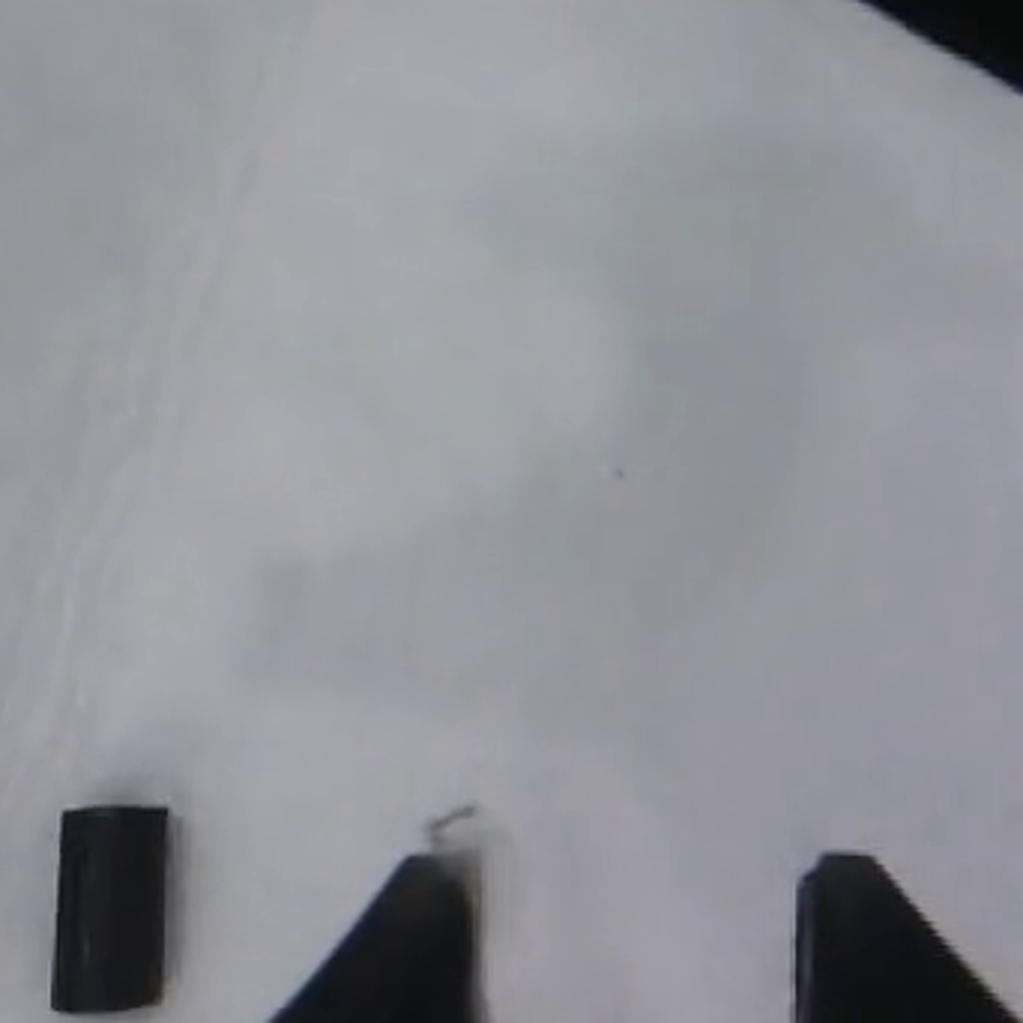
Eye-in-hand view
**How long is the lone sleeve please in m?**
Approx. 0.034 metres.

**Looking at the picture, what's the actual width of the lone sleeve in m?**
Approx. 0.018 metres.

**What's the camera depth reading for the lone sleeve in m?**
Approx. 0.249 metres.

